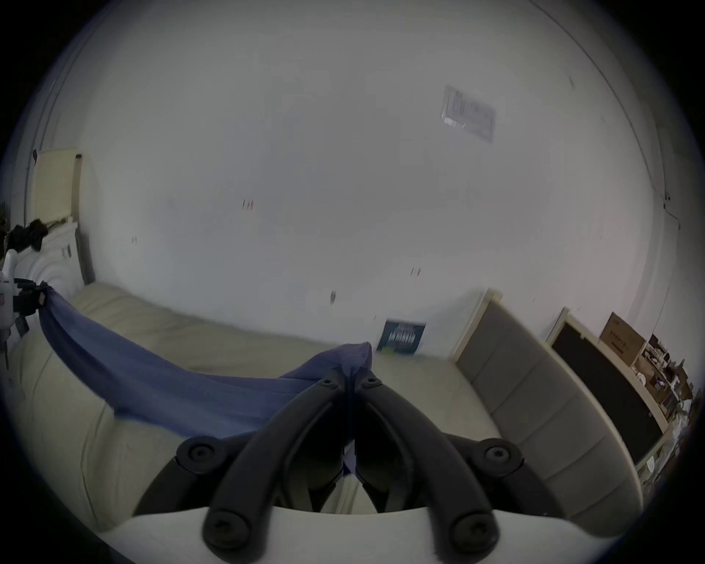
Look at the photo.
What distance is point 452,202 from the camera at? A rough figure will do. Approximately 0.64 meters.
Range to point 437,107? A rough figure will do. The camera is 0.50 meters from point 437,107.
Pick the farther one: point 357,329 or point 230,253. Point 357,329.
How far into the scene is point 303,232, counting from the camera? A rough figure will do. Roughly 0.66 meters from the viewpoint.
